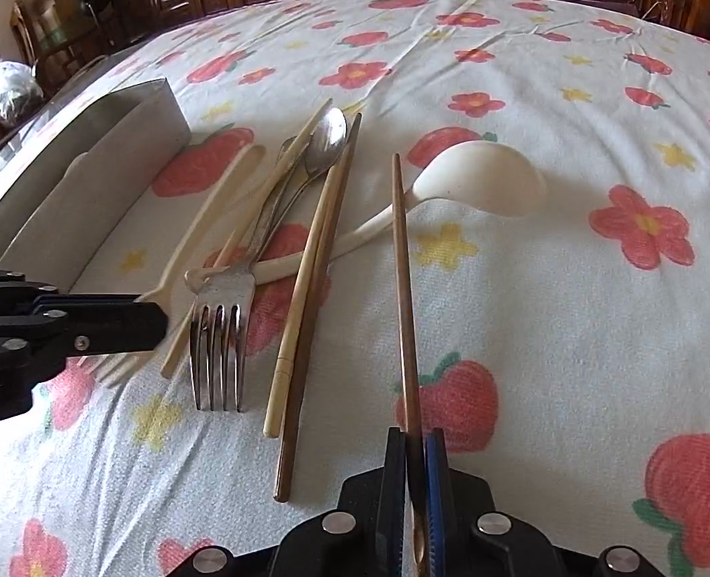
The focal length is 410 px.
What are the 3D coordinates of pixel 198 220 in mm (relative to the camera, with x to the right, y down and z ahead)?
(-89, -40, 222)

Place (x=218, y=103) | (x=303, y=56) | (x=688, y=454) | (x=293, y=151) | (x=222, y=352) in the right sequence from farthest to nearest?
(x=303, y=56)
(x=218, y=103)
(x=293, y=151)
(x=222, y=352)
(x=688, y=454)

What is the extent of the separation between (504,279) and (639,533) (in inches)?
4.22

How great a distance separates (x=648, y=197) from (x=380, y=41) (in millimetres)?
293

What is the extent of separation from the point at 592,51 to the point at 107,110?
44.3cm

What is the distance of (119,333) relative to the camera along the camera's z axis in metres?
0.131

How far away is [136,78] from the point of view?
507mm

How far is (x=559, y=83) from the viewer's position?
254 millimetres

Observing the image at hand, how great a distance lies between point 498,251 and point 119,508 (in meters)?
0.189

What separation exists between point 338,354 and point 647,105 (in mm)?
281

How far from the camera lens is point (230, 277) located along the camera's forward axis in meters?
0.166

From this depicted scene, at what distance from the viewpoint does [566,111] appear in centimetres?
22.9

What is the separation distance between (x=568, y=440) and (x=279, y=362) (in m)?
0.102

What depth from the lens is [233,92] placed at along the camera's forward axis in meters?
0.337

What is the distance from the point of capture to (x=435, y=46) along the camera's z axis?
323 mm

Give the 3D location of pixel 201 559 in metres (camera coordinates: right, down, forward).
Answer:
(-0.032, 0.051, 0.064)

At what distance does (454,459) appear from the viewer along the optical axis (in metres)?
0.119

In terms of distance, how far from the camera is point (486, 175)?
0.164 m

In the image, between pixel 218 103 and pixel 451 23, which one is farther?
pixel 451 23

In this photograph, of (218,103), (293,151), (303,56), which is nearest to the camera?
(293,151)

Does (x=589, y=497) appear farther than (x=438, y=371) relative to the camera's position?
No

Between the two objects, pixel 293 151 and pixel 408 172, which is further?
pixel 293 151

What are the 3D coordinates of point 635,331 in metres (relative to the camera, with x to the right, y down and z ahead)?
(0.105, 0.014, 0.130)
